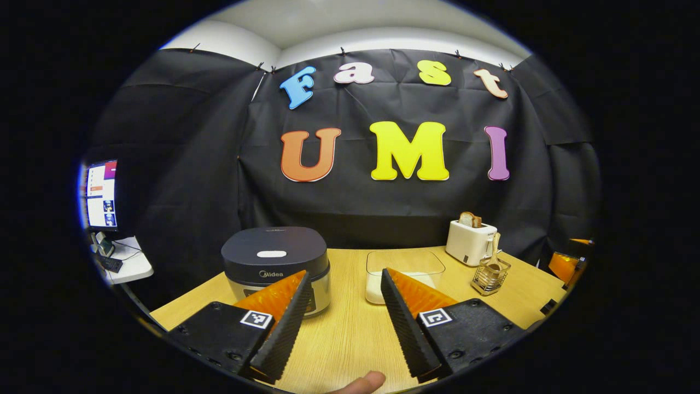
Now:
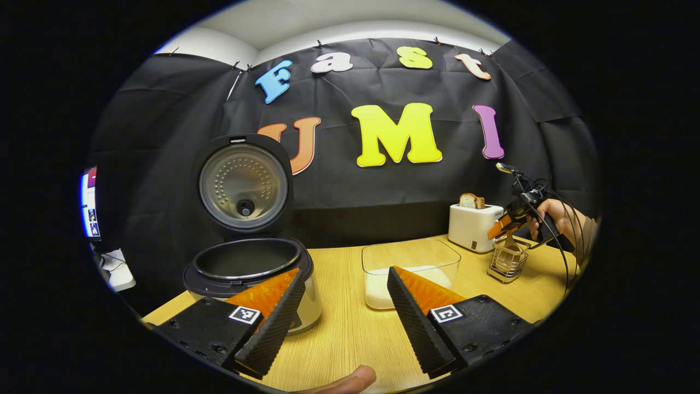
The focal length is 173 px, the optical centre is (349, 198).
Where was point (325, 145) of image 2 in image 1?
[343, 156]
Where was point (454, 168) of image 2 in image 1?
[459, 187]
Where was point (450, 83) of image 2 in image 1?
[466, 102]
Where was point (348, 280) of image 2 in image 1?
[352, 279]
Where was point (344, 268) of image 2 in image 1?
[351, 267]
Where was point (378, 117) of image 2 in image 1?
[394, 134]
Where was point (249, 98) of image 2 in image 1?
[273, 102]
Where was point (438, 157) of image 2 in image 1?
[445, 176]
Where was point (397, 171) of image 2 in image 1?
[406, 186]
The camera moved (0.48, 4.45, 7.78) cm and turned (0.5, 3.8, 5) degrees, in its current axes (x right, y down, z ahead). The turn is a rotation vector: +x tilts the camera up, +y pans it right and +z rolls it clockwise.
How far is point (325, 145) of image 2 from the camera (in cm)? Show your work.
Same point in image 1: (343, 156)
Lens distortion: too large to triangulate
Depth ~ 64.4 cm
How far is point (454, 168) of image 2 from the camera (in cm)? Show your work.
Same point in image 1: (459, 187)
Lens distortion: too large to triangulate
Depth ~ 57.1 cm
